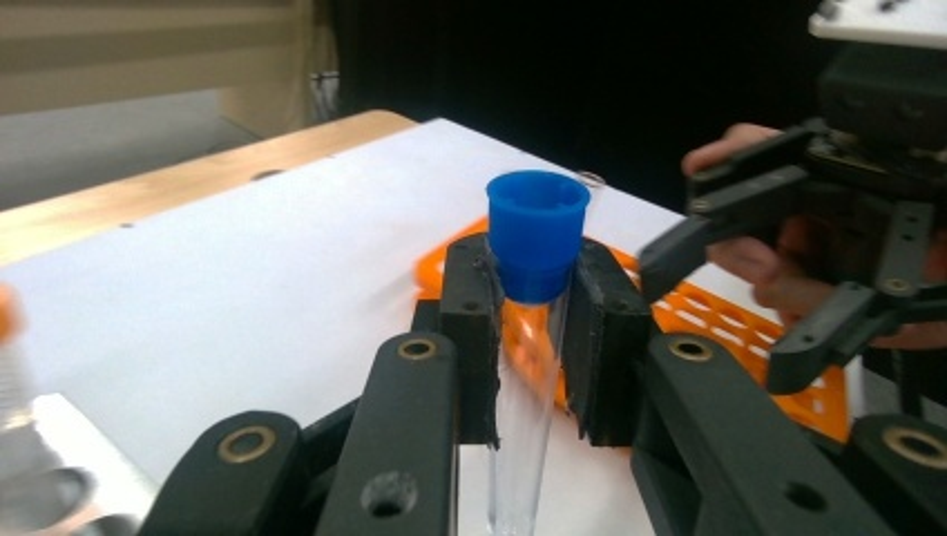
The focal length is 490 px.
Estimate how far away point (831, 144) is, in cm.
20.2
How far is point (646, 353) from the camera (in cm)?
7.3
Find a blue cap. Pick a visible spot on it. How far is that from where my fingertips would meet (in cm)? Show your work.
Where the fingertips would meet: at (514, 300), depth ≈ 11.4 cm
Blue cap: at (537, 197), depth ≈ 9.7 cm
Forward = object depth − fingertip depth = 9.7 − 11.4 = -1.7 cm
Right of the fingertips ≈ 0.3 cm
Down from the fingertips ≈ -2.2 cm
Total distance = √(forward² + right² + down²) = √((-1.7)² + 0.3² + (-2.2)²) = 2.8 cm
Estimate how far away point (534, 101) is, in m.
1.236
